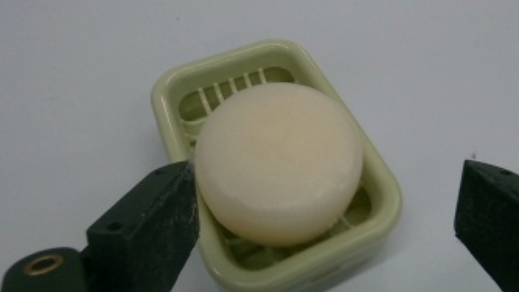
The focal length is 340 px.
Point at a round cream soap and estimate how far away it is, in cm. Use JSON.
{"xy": [277, 149], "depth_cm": 13.3}
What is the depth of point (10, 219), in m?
0.165
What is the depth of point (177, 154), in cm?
14.7
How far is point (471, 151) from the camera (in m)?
0.187
